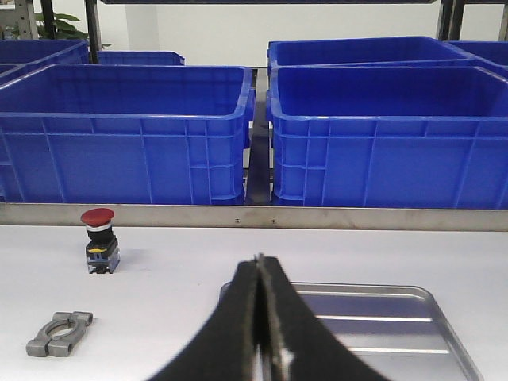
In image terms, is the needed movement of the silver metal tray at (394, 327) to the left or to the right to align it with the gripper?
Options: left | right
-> left
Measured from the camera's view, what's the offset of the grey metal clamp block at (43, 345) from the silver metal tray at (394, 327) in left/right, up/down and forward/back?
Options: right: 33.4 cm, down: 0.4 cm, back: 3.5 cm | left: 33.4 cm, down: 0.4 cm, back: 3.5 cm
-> left: 33.4 cm, down: 0.4 cm, back: 3.5 cm
